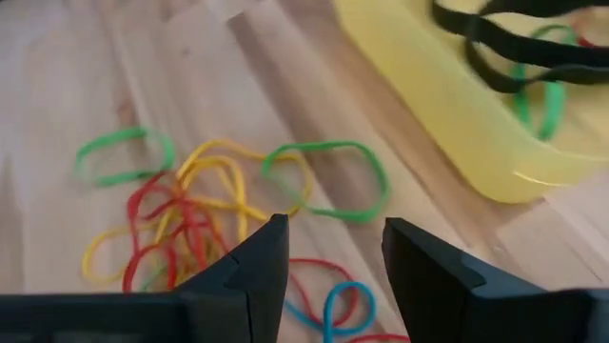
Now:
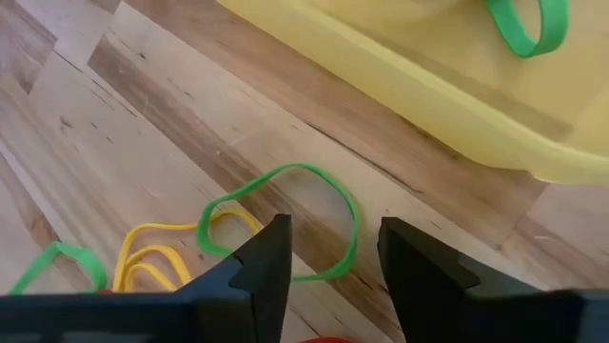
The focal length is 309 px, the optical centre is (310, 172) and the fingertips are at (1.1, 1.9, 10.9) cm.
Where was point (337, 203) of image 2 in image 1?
[373, 180]
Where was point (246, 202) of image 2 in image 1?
[308, 156]
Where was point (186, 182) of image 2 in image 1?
[268, 127]
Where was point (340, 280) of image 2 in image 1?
[355, 227]
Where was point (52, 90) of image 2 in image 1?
[189, 26]
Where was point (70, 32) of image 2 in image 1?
out of view
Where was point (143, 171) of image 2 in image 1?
[236, 107]
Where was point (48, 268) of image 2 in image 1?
[118, 143]
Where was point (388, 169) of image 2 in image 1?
[416, 173]
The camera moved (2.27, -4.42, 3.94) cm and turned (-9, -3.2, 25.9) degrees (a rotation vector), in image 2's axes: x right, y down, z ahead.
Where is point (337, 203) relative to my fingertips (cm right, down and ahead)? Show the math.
In image 1: (373, 180)
Lens distortion: small
Corrected for the turn = (373, 180) rotated by (9, 3.2, -25.9) degrees = (378, 99)
Shift in y = 99 - 203 = -104 px
Pixels from centre = 99 - 172 = -73 px
Depth = (focal length · move down - pixels from centre · move ahead) / shift = (309 · (-4.42) - (-73) · 3.94) / (-104) = (-1365.78 - (-287.62)) / (-104) = -1078.16 / (-104) = 10.4 cm
Right of the camera = (x - centre x) · depth / focal length = (337 - 310) · 10.4 / 309 = 0.9 cm
Down from the camera = (y - centre y) · depth / focal length = (203 - 172) · 10.4 / 309 = 1.0 cm
Offset = (right, down, depth) - fingertips = (0.9, 1.0, 10.4) - (1.1, 1.9, 10.9) = (-0.2, -0.9, -0.5) cm
Between the fingers? yes
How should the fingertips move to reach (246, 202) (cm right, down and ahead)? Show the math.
In image 1: (308, 156)
Lens distortion: small
Corrected for the turn = (308, 156) rotated by (9, 3.2, -25.9) degrees = (307, 107)
Shift in y = 107 - 202 = -95 px
Pixels from centre = 107 - 172 = -65 px
Depth = (focal length · move down - pixels from centre · move ahead) / shift = (309 · (-4.42) - (-65) · 3.94) / (-95) = (-1365.78 - (-256.1)) / (-95) = -1109.68 / (-95) = 11.7 cm
Right of the camera = (x - centre x) · depth / focal length = (246 - 310) · 11.7 / 309 = -2.4 cm
Down from the camera = (y - centre y) · depth / focal length = (202 - 172) · 11.7 / 309 = 1.1 cm
Offset = (right, down, depth) - fingertips = (-2.4, 1.1, 11.7) - (1.1, 1.9, 10.9) = (-3.5, -0.8, 0.8) cm
Between the fingers? maybe
